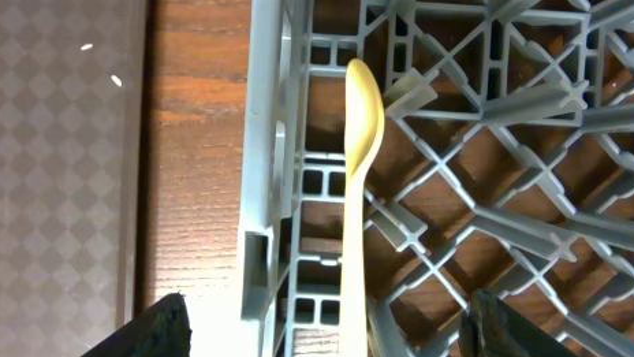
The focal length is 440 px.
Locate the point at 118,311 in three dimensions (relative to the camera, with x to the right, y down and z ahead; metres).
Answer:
(-0.111, 0.074, 0.250)

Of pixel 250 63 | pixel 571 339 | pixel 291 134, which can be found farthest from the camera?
pixel 571 339

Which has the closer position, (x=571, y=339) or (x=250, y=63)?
(x=250, y=63)

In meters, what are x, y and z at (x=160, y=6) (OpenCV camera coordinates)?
(-0.087, -0.096, 0.245)

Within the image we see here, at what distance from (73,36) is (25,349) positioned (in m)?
0.178

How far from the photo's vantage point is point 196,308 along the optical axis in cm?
25.2

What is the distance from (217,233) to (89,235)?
2.82 inches

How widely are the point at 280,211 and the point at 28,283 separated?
0.170 meters

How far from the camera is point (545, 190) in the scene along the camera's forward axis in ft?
0.766

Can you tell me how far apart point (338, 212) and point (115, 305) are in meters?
0.135

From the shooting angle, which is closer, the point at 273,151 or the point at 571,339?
the point at 273,151

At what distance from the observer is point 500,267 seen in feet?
0.814

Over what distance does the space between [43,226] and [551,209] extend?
0.929 ft

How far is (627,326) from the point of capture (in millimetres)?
249

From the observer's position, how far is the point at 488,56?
8.84 inches

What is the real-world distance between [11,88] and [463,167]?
25.5 centimetres

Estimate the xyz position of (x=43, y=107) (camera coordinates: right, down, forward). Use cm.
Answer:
(-15.2, -4.0, 24.5)

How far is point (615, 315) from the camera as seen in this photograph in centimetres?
24.8

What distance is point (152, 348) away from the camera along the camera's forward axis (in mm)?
74

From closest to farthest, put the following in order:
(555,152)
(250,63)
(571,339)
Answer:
(250,63), (555,152), (571,339)

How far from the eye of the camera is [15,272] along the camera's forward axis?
0.819 feet

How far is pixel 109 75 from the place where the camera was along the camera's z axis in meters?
0.244

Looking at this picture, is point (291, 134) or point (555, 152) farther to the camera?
point (555, 152)
